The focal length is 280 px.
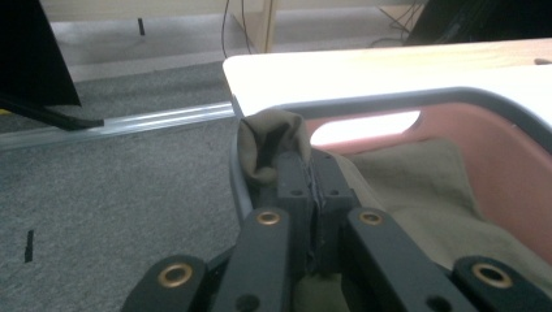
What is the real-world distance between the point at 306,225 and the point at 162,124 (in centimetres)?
113.2

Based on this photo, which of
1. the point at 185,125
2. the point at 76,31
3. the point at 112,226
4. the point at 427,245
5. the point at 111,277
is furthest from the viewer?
the point at 76,31

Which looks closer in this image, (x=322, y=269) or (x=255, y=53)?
(x=322, y=269)

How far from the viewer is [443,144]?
0.201 m

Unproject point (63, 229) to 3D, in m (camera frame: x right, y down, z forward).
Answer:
(-0.622, 0.218, 0.820)

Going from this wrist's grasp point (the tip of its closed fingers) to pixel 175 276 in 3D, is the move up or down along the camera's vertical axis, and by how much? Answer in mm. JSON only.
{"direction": "down", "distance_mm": 19}

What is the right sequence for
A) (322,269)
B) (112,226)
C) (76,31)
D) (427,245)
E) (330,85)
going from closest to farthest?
(322,269), (427,245), (330,85), (112,226), (76,31)

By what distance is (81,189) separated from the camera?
0.904 metres

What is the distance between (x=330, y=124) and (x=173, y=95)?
118.4 centimetres

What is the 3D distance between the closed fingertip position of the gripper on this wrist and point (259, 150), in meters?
0.022

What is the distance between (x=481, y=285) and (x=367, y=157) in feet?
0.485

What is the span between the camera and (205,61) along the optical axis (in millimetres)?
1415

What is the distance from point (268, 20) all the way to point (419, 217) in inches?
55.84

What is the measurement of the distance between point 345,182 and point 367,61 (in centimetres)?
36.2

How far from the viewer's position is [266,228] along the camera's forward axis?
0.220ft

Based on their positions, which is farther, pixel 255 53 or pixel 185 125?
pixel 255 53

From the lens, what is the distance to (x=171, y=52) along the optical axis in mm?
1419

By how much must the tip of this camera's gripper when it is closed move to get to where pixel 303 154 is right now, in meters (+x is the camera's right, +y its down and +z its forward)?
(0.001, -0.007, 0.001)

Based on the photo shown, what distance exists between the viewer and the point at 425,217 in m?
0.186

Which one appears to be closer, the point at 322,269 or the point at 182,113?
the point at 322,269

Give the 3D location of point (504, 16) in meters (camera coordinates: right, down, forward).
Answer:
(1.024, -0.623, 1.250)

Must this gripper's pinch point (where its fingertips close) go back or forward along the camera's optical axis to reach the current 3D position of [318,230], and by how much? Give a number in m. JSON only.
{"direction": "back", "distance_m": 0.029}

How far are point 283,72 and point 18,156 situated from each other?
105.3 centimetres

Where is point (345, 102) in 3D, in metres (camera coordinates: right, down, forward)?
(0.041, -0.031, 0.166)

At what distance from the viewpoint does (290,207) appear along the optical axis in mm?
80

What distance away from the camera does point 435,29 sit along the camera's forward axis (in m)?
1.413

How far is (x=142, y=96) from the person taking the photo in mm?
1196
